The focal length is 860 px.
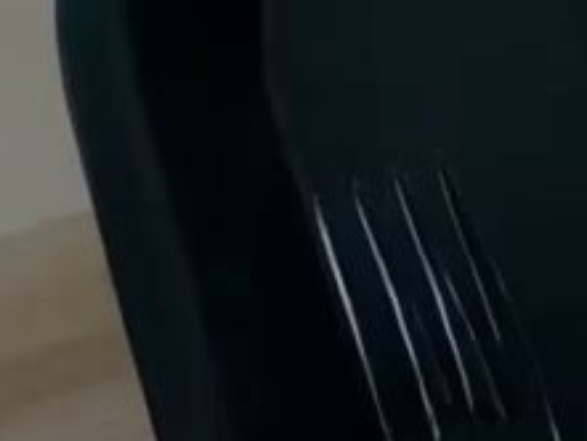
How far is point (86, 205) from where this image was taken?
0.472 feet

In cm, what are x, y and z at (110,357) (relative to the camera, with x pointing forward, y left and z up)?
(13.8, 2.8, -2.1)

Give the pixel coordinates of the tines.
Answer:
(460, 399)

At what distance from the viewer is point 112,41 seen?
0.405ft

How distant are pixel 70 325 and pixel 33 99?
1.49 inches

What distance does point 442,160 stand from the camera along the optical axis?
12.9 centimetres

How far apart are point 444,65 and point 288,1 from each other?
2.7 centimetres

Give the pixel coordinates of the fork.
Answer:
[434, 322]

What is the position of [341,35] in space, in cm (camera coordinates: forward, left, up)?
(13.7, -0.8, 2.8)

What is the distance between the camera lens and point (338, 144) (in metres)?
0.134

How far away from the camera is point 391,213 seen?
5.08 inches

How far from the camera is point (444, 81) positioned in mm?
131

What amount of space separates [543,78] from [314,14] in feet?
0.121

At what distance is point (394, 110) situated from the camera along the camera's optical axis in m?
0.132

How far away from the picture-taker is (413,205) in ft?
0.421

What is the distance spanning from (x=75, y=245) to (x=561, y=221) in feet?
0.250
